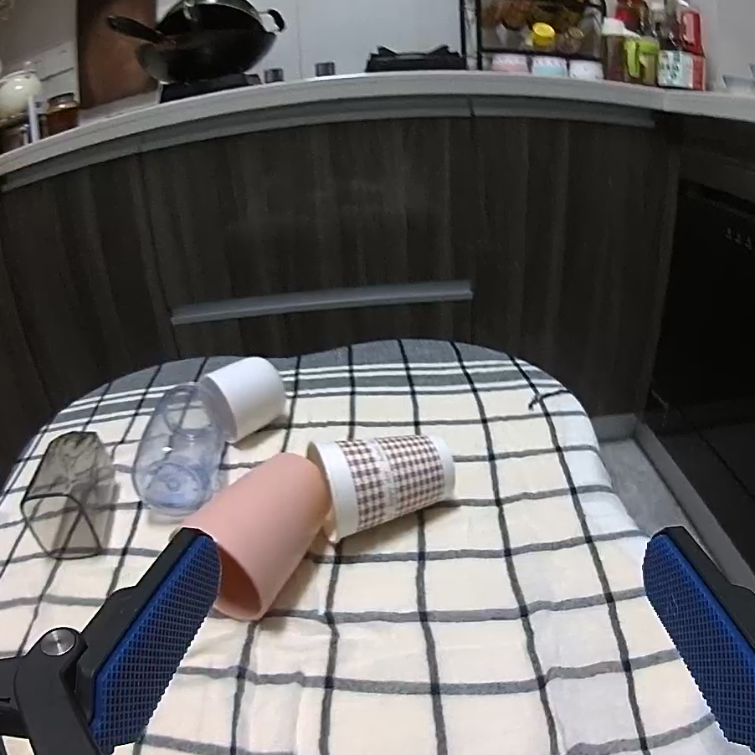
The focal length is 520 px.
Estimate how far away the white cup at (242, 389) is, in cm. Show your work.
Physical span ≈ 6.5 cm
Endpoints: (229, 364), (262, 427)
Span in the image = √((262 − 229)² + (427 − 364)²) = 71 px
Depth = focal length × physical span / span in the image = 520 × 6.5 / 71 = 47.6 cm
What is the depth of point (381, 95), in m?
0.74
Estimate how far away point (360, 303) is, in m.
0.95
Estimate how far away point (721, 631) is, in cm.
7.0
